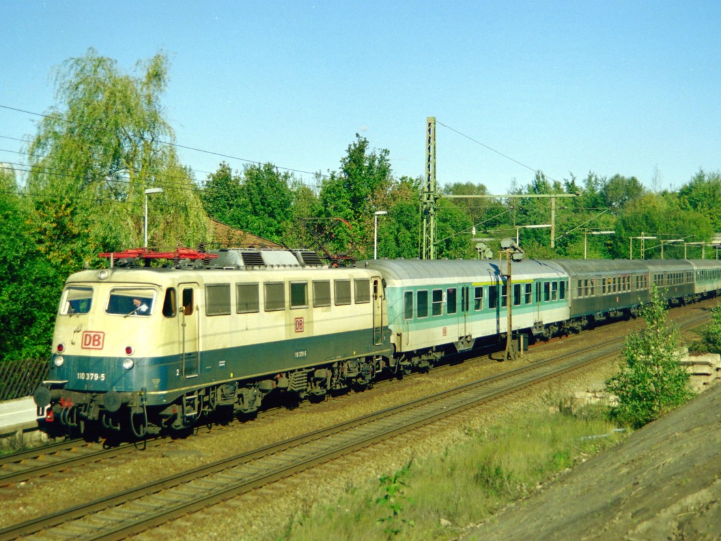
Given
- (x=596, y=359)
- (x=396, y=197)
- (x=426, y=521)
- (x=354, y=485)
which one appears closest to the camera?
(x=426, y=521)

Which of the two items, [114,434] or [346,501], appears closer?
[346,501]

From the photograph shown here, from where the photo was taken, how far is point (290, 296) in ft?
57.6

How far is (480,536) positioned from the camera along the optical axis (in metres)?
9.75

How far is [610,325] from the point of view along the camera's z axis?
42731 millimetres

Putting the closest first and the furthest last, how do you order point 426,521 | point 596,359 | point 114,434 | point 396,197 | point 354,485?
point 426,521 < point 354,485 < point 114,434 < point 596,359 < point 396,197

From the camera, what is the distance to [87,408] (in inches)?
557

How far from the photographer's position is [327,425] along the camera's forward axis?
17.2 meters

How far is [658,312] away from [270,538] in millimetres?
11951

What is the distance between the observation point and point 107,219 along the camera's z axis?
2875 centimetres

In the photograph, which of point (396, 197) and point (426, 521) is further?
point (396, 197)

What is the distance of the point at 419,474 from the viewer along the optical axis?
1312 cm

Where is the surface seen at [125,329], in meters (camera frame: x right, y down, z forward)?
(-4.59, 1.15, 14.13)

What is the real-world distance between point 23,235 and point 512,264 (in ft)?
62.9

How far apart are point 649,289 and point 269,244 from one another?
83.6 ft

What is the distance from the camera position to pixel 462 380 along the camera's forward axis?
23990mm

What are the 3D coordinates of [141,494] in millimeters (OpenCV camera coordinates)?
(-3611, 3681, 11895)

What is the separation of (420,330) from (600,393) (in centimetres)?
605

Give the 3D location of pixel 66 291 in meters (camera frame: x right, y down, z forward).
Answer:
(-6.20, 0.45, 15.23)

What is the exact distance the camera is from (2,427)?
14.6m

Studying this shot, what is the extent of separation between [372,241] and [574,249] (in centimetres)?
2375

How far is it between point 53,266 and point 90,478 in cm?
1178

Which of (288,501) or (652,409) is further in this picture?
(652,409)
